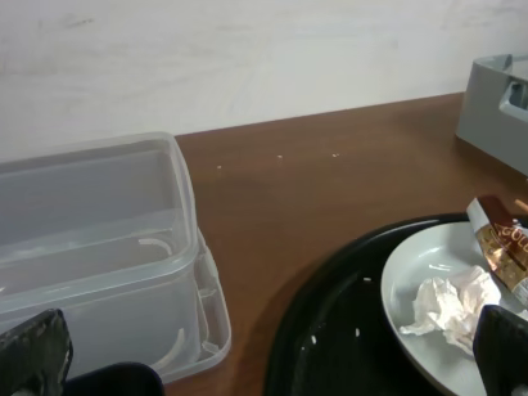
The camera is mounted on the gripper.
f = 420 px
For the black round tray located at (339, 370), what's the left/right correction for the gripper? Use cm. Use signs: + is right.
+4.2
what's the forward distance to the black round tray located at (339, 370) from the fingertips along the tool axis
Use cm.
11.9
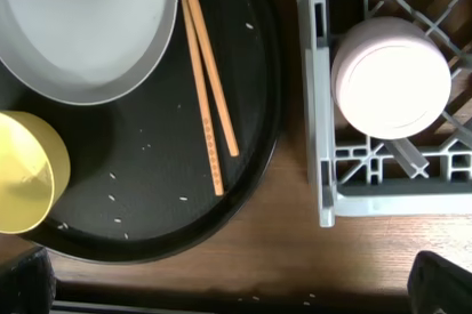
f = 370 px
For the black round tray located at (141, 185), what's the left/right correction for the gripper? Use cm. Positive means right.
-8.3
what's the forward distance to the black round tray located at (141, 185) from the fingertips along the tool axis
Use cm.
23.6
